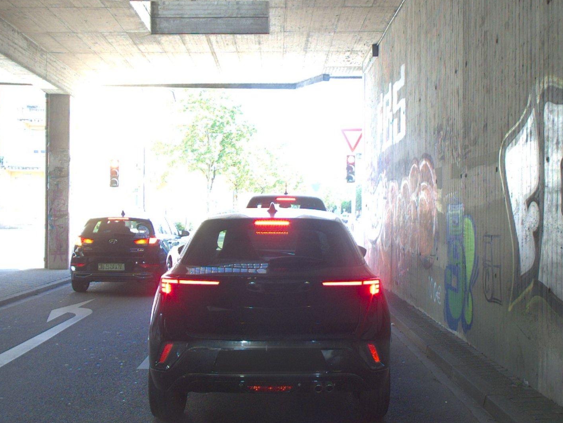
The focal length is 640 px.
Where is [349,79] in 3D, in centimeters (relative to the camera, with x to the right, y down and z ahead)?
(179, -331, 1679)

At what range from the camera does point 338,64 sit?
50.6ft

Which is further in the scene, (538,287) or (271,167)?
(271,167)

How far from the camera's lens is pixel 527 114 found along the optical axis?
5604 mm

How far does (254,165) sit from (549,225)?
185ft

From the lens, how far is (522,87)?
18.6 ft

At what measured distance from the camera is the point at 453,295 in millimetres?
7935

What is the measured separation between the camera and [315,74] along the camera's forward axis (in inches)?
647

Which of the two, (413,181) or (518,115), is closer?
(518,115)

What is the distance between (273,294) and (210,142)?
55215 millimetres

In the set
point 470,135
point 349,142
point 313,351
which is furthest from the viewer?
point 349,142

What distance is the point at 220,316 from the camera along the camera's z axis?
4.30 metres

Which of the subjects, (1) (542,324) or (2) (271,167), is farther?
(2) (271,167)

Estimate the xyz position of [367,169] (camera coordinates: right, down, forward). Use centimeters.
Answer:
(209, -96, 1539)

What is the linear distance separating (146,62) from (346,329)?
12010 mm

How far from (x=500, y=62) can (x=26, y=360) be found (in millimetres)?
5576

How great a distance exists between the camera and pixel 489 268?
650 cm

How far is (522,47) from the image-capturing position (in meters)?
5.65

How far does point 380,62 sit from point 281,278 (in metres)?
10.1

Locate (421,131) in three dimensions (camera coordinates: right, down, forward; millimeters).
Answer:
(2133, -1148, 9655)

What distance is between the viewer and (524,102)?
5.72 m

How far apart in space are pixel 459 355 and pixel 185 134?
52156mm

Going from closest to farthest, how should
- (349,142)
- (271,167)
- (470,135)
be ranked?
(470,135) < (349,142) < (271,167)
